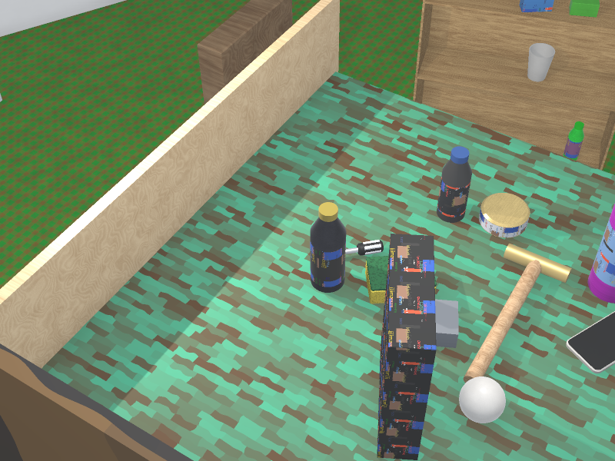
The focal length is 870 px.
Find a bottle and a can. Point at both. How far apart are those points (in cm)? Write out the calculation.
Bottle: at (454, 187), depth ≈ 148.9 cm
Can: at (504, 215), depth ≈ 151.6 cm
Difference across the image ≈ 10.3 cm
Depth difference = 151.6 − 148.9 = 2.7 cm
Total distance = √(difference across the image² + depth difference²) = √(10.3² + 2.7²) = 10.6 cm
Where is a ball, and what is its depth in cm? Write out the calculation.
Pixel: (482, 399)
Edge pixels: (459, 399), (505, 399)
Size in pixels = 505 − 459 = 46 px
Real size ≈ 6.5 cm
Distance from the camera = focal length × real size ÷ size in pixels = 870 × 6.5 ÷ 46 = 122.9 cm
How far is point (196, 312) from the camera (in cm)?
142.3
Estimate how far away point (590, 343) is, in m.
1.364
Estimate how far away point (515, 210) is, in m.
1.525
